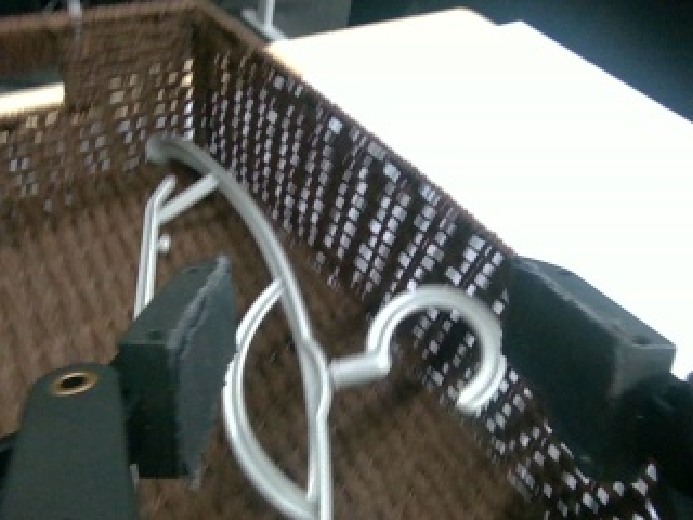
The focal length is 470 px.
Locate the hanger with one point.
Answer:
(282, 323)

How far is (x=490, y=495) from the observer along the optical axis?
0.252 meters

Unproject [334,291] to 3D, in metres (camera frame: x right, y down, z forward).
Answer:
(-0.008, 0.021, 0.311)

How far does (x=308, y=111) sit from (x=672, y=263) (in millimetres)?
375

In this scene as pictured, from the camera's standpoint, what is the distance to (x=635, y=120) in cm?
61.6

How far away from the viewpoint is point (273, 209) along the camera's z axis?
13.12 inches

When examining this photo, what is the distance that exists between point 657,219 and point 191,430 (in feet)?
1.742

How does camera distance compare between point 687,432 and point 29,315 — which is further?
point 29,315

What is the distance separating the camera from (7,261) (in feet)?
0.908

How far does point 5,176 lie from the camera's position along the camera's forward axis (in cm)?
28.1

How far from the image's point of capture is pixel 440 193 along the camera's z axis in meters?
0.225

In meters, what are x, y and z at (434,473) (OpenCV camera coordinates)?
(0.047, 0.115, 0.253)

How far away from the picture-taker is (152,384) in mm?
69

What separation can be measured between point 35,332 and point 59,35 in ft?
0.543

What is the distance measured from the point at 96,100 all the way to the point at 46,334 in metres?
0.148

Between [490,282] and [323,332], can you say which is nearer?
[490,282]

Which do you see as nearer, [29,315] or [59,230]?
[29,315]

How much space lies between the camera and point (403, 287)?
0.270 m
